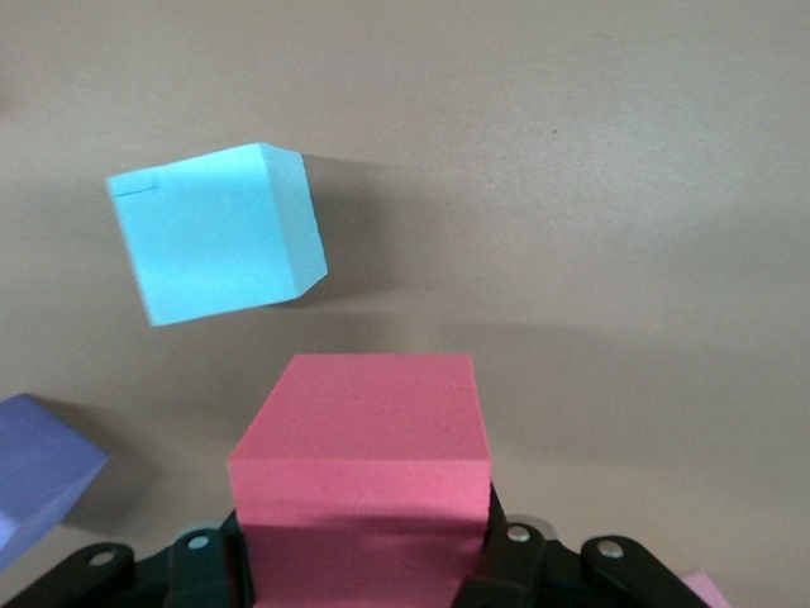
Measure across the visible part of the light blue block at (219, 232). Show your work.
Real size ≈ 5.9 cm
Edge pixels: (201, 156), (237, 309)
Size in pixels = √((237 - 201)² + (309 - 156)²) = 157 px
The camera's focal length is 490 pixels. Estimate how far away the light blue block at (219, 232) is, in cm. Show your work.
Distance from the camera = focal length × real size / size in pixels = 490 × 5.9 / 157 = 18.4 cm
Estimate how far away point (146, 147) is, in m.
0.238
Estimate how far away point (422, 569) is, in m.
0.119
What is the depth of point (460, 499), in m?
0.114
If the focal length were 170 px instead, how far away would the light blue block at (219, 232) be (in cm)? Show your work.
Distance from the camera = focal length × real size / size in pixels = 170 × 5.9 / 157 = 6.4 cm
